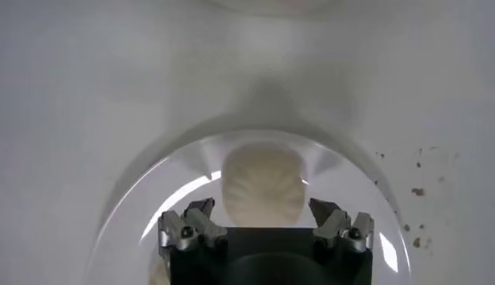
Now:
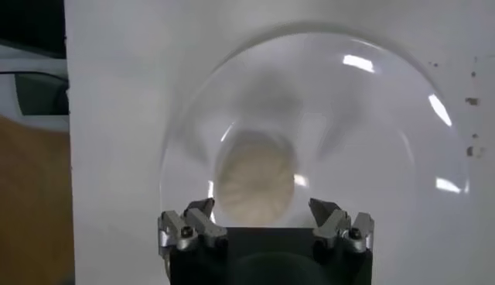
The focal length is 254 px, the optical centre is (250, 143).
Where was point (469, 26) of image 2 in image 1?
[412, 118]
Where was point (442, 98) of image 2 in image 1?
[387, 189]
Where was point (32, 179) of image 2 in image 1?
out of view
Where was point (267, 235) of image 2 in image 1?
on the gripper
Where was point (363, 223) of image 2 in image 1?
on the gripper
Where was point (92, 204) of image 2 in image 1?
out of view
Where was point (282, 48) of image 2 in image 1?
[224, 140]
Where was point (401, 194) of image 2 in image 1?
out of view
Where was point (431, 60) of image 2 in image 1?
[378, 150]
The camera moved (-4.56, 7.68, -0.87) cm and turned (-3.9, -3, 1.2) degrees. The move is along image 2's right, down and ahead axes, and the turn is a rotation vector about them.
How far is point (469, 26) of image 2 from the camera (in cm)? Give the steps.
In image 1: (412, 118)
Lens distortion: small
Without the rotation = (412, 118) rotated by (3.9, 3, -1.2) degrees = (432, 95)
Disparity in y = 95 - 26 = 69 px
Pixels from centre = 95 - 143 = -48 px
Depth = (focal length · move down - pixels from centre · move ahead) / disparity = (254 · 7.68 - (-48) · (-0.87)) / 69 = (1950.72 - 41.76) / 69 = 1908.96 / 69 = 27.7 cm
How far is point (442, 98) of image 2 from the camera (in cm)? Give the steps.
In image 1: (387, 189)
Lens distortion: small
Without the rotation = (387, 189) rotated by (3.9, 3, -1.2) degrees = (404, 169)
Disparity in y = 169 - 98 = 71 px
Pixels from centre = 169 - 143 = 26 px
Depth = (focal length · move down - pixels from centre · move ahead) / disparity = (254 · 7.68 - 26 · (-0.87)) / 71 = (1950.72 - (-22.62)) / 71 = 1973.34 / 71 = 27.8 cm
